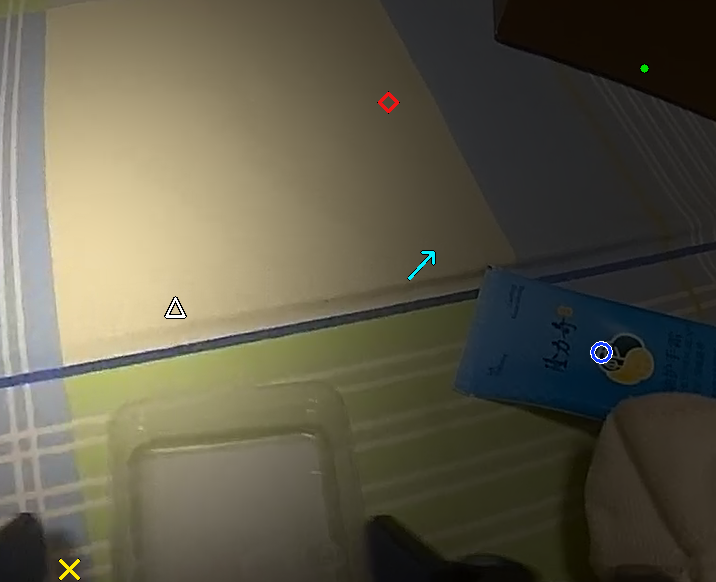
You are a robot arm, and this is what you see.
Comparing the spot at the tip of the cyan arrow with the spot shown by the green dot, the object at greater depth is the spot shown by the green dot.
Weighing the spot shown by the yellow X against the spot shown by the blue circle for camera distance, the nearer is the spot shown by the yellow X.
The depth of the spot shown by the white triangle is 20.0 cm.
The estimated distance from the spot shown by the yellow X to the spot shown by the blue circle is 16.3 cm.
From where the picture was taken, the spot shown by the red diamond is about 26.1 cm away.
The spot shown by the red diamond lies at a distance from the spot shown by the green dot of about 12.6 cm.
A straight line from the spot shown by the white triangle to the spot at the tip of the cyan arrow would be 8.4 cm long.
